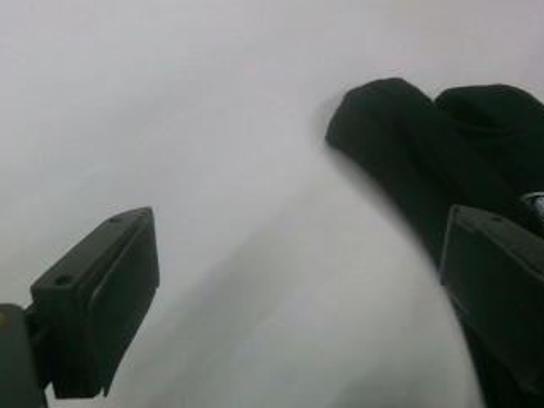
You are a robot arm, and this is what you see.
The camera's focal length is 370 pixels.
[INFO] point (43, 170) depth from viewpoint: 156 millimeters
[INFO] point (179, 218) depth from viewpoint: 155 millimeters
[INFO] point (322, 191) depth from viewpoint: 173 millimeters
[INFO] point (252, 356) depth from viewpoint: 135 millimeters
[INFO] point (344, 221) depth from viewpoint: 167 millimeters
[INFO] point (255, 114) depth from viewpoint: 188 millimeters
